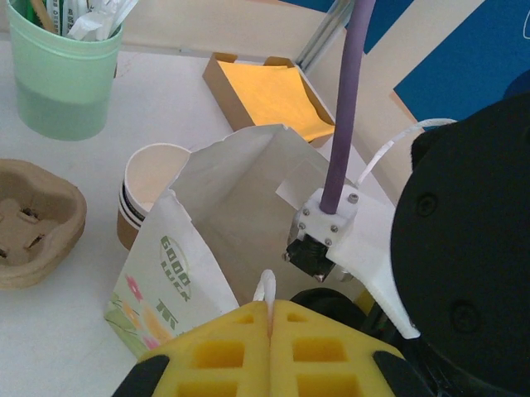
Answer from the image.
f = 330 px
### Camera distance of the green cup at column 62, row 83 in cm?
~35.4 centimetres.

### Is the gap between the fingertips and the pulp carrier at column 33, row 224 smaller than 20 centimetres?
Nope.

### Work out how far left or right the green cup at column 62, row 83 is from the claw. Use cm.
22.7 centimetres left.

